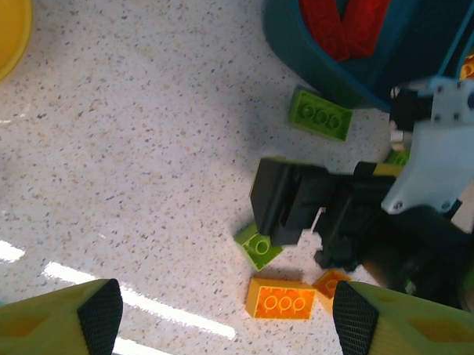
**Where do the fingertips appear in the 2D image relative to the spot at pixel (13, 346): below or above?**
above

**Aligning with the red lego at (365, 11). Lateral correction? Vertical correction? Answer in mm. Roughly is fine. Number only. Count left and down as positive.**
-126, -88

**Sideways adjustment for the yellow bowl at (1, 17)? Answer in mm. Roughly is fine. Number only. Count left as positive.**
155

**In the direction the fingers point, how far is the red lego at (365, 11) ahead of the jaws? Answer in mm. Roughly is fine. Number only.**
258

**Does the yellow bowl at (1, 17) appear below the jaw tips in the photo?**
no

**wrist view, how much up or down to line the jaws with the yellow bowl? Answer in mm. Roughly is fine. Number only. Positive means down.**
-80

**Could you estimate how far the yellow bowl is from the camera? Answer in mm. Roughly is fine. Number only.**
204

